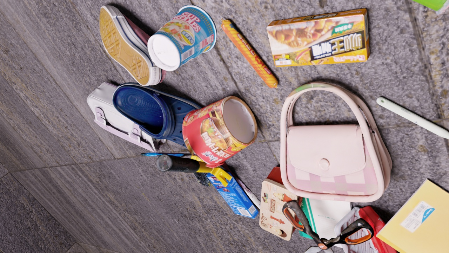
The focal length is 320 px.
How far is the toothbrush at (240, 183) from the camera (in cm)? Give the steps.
Edges: (224, 163), (260, 206)
Real size across the line of sight ≈ 15.0 cm
Apparent size = √((260 − 224)² + (206 − 163)²) = 56 px
Depth = focal length × real size / apparent size = 320 × 15.0 / 56 = 85.7 cm
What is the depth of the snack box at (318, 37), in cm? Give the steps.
Edges: (269, 41), (368, 34)
Real size across the line of sight ≈ 16.0 cm
Apparent size = √((368 − 269)² + (41 − 34)²) = 99 px
Depth = focal length × real size / apparent size = 320 × 16.0 / 99 = 51.7 cm
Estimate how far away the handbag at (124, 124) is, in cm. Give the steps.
Edges: (97, 87), (156, 152)
Real size across the line of sight ≈ 23.8 cm
Apparent size = √((156 − 97)² + (152 − 87)²) = 88 px
Depth = focal length × real size / apparent size = 320 × 23.8 / 88 = 86.5 cm
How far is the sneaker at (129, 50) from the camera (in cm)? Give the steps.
Edges: (99, 13), (165, 76)
Real size across the line of sight ≈ 19.4 cm
Apparent size = √((165 − 99)² + (76 − 13)²) = 91 px
Depth = focal length × real size / apparent size = 320 × 19.4 / 91 = 68.2 cm
